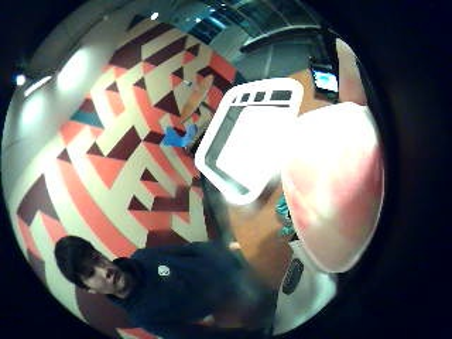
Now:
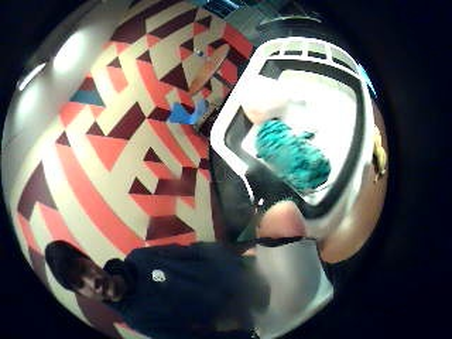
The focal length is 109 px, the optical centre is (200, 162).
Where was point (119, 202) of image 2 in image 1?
[118, 217]
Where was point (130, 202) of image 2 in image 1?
[129, 217]
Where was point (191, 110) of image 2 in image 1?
[182, 134]
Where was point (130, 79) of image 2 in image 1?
[127, 104]
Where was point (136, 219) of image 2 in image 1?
[135, 232]
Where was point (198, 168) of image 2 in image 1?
[191, 187]
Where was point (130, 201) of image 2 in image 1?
[129, 216]
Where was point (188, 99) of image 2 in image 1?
[179, 124]
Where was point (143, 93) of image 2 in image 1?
[139, 118]
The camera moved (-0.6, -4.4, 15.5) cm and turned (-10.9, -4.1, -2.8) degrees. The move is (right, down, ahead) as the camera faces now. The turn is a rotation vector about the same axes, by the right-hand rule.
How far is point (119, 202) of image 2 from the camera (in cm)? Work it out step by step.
Same point in image 1: (118, 217)
Lens distortion: too large to triangulate
Depth ≈ 85.9 cm
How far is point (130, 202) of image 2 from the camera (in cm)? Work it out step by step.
Same point in image 1: (129, 217)
Lens distortion: too large to triangulate
Depth ≈ 92.9 cm
